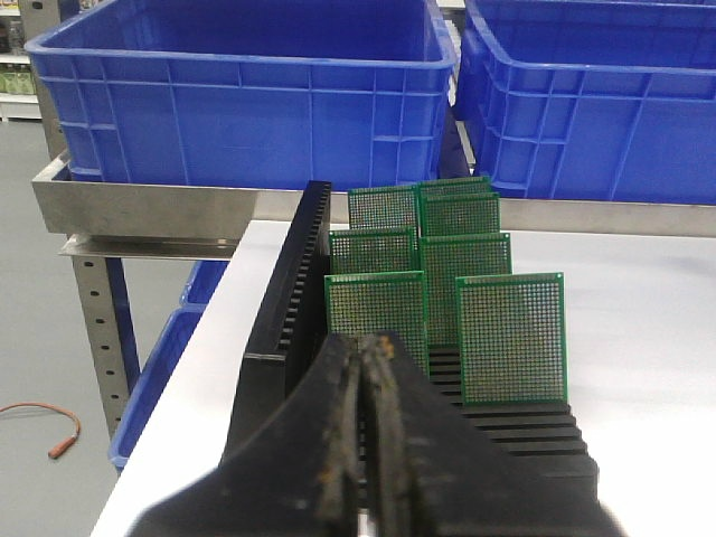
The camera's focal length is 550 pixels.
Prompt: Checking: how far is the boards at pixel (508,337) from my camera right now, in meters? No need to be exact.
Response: about 0.32 meters

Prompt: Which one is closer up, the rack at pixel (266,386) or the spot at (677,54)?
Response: the rack at pixel (266,386)

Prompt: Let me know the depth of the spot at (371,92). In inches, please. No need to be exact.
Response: about 21 inches

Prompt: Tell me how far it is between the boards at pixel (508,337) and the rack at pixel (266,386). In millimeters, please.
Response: about 144 millimeters

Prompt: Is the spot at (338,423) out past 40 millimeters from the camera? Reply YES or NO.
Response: YES

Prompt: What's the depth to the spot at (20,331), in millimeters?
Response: about 1670 millimeters

